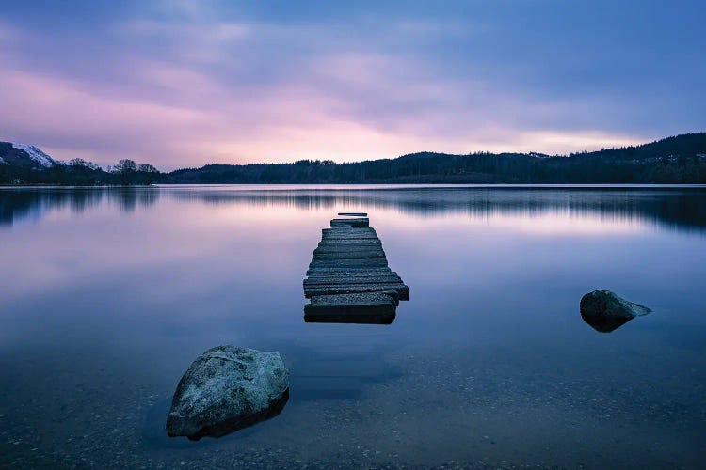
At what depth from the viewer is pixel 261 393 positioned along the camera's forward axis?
19.2ft

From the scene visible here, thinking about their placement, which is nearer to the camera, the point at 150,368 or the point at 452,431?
the point at 452,431

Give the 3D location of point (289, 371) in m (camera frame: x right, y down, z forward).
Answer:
(-0.86, 1.85, 7.05)

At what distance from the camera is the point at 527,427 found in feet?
17.9

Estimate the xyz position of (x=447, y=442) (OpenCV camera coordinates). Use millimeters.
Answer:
(934, 2049, 5160)

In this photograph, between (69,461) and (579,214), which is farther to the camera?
(579,214)

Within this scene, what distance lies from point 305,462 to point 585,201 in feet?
210

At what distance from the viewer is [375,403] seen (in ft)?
19.6

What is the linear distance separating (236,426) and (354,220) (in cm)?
2187

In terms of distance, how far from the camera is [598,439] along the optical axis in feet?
17.1

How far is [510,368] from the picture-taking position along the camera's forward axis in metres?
7.20

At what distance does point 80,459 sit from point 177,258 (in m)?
15.1

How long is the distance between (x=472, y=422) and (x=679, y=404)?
2.51 meters

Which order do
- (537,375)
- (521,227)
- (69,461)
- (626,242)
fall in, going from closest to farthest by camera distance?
(69,461) → (537,375) → (626,242) → (521,227)

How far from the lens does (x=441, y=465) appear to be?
476cm

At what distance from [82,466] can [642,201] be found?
6577cm

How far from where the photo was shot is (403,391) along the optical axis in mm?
6309

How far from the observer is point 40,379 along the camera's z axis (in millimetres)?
6867

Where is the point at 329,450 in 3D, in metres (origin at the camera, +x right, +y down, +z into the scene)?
(-0.22, 2.08, 5.03)

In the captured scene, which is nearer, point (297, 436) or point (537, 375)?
point (297, 436)

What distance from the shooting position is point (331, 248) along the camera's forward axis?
57.6ft

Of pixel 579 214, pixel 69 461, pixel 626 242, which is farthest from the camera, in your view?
pixel 579 214

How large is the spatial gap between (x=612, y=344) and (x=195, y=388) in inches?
255
